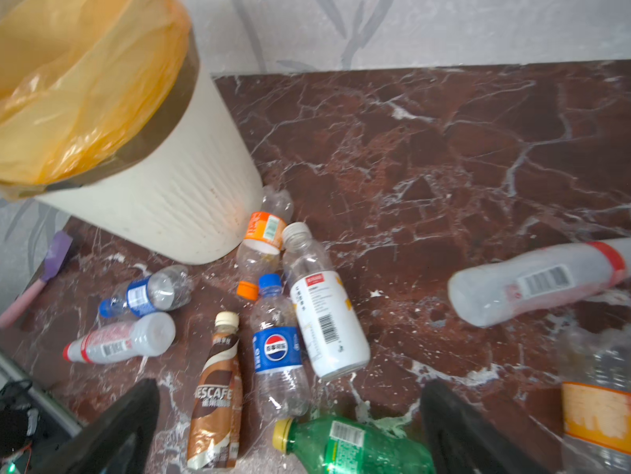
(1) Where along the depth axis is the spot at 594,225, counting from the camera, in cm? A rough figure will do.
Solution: 35 centimetres.
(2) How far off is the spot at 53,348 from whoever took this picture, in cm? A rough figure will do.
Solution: 44 centimetres.
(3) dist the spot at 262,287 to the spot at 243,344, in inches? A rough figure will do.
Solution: 4 inches.
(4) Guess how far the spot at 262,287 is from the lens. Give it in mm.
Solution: 351 millimetres.
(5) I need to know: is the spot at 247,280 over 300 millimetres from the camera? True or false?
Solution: True.
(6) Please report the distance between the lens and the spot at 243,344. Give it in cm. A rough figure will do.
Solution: 37 centimetres.
